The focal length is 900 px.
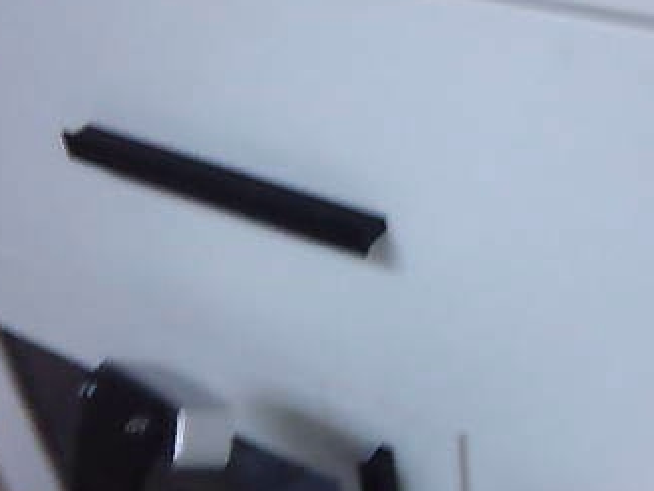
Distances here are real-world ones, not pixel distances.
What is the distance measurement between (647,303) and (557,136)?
6.0 centimetres

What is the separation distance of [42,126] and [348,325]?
16.5 cm

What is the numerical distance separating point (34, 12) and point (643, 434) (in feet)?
0.923

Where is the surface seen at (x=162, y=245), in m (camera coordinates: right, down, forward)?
(-0.072, 0.000, 0.414)

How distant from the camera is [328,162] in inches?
12.56

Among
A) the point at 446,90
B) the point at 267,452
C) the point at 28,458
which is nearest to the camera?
the point at 446,90

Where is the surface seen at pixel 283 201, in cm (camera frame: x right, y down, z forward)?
(-1.6, -1.6, 33.1)

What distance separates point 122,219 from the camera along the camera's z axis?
1.385ft

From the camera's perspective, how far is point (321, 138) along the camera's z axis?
12.37 inches

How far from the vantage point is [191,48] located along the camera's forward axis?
1.083ft

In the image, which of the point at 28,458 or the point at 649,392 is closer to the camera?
the point at 649,392

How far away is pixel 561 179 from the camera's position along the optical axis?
261 mm

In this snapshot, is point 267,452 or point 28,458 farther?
point 28,458

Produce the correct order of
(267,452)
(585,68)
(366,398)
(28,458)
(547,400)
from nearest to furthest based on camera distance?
(585,68)
(547,400)
(366,398)
(267,452)
(28,458)

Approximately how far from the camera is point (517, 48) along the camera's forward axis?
24.6 centimetres

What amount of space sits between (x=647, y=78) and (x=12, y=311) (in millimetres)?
419

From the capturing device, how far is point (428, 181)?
0.967ft

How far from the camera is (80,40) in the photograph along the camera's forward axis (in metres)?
0.367

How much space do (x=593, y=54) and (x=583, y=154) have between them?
3.1cm

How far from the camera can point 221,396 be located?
0.460 m

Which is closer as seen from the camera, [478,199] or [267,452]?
[478,199]

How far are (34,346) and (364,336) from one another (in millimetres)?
270

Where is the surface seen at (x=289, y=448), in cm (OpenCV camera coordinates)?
(-1.7, 9.7, 44.9)
